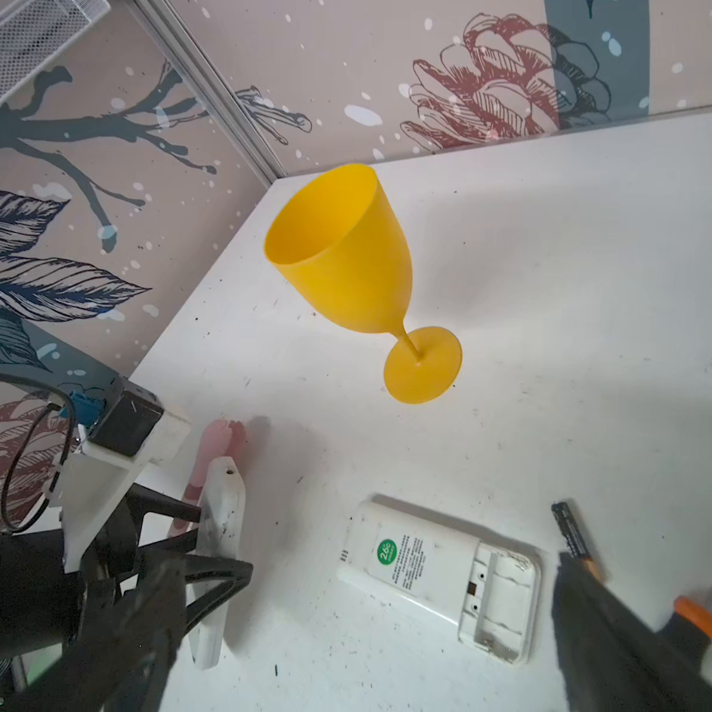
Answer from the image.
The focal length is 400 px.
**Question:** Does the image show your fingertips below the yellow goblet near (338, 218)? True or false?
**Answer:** true

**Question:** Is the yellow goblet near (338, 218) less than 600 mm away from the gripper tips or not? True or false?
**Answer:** true

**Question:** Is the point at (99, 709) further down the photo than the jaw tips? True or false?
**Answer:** true

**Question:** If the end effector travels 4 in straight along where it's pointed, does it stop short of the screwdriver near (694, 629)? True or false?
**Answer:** false

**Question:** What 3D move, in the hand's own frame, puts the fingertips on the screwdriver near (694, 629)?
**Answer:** 149 mm right; 100 mm down; 45 mm forward

